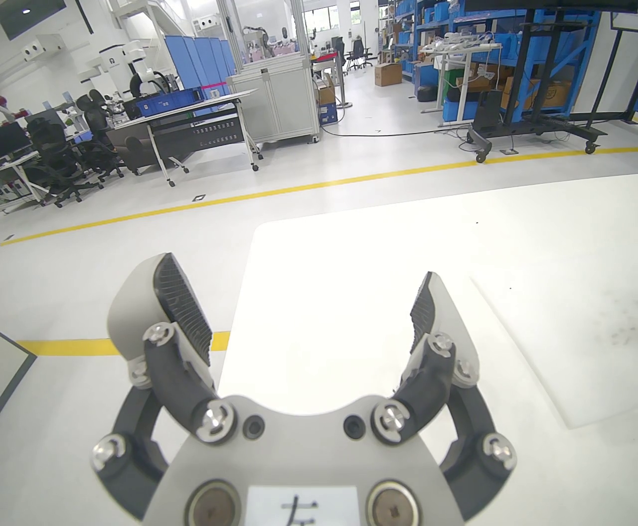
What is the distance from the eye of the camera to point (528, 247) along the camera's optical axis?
34.8 centimetres

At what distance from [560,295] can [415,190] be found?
5.176 feet

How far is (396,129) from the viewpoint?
102.27 inches

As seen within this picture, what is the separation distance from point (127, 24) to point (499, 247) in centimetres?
654.2

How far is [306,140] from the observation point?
276.3 centimetres

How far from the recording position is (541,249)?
13.40 inches

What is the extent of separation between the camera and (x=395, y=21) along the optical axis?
3.928 meters

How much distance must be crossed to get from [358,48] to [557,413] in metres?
6.741

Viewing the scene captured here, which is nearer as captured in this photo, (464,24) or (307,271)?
(307,271)

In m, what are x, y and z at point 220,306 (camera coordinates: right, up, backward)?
(-0.456, -0.223, -1.210)

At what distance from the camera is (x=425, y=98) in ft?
10.315

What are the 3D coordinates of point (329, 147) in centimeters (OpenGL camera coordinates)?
(20.6, 122.1, -249.9)

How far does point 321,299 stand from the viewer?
1.131ft

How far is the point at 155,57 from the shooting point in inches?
140.98

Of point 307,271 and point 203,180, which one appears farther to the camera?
point 203,180

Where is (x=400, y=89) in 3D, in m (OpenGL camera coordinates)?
(1.482, 2.836, -3.758)

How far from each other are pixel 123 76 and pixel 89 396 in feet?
9.750

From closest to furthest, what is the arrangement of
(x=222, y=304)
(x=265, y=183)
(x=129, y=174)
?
(x=222, y=304) → (x=265, y=183) → (x=129, y=174)

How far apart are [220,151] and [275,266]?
10.214 ft

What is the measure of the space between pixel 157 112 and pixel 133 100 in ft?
1.355

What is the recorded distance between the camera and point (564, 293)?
28.5 cm

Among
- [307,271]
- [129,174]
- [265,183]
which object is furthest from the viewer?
[129,174]

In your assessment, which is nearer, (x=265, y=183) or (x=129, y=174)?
(x=265, y=183)
